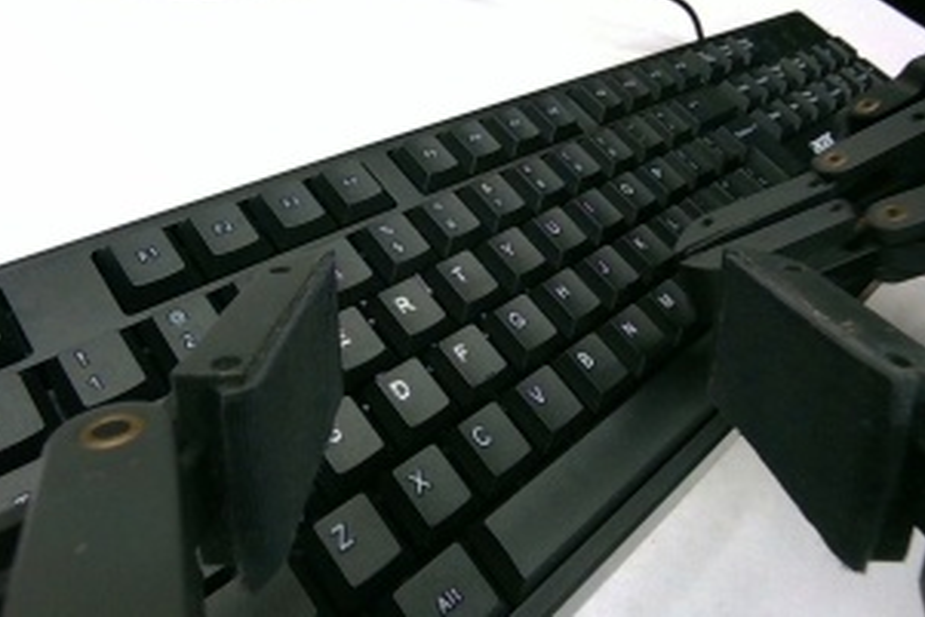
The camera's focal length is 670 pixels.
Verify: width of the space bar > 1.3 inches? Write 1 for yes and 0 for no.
0
